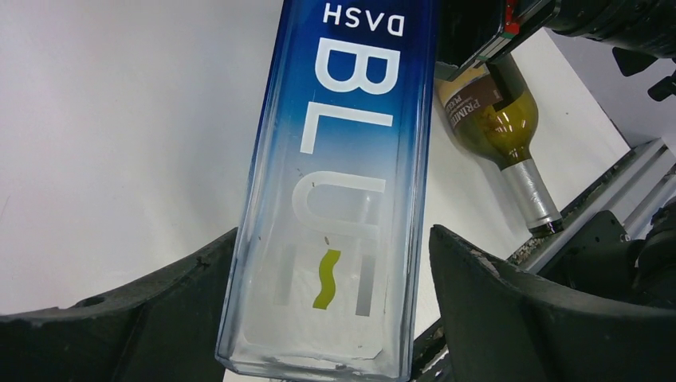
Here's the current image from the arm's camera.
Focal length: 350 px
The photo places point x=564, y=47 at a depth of 52.3 cm.
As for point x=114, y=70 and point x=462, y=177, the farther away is point x=462, y=177.
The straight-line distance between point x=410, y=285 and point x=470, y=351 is 3.0 cm.
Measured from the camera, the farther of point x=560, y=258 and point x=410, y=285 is point x=560, y=258.
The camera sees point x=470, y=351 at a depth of 10.6 cm.
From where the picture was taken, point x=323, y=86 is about 11.0 cm away.
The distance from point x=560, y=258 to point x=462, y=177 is 12.8 cm.
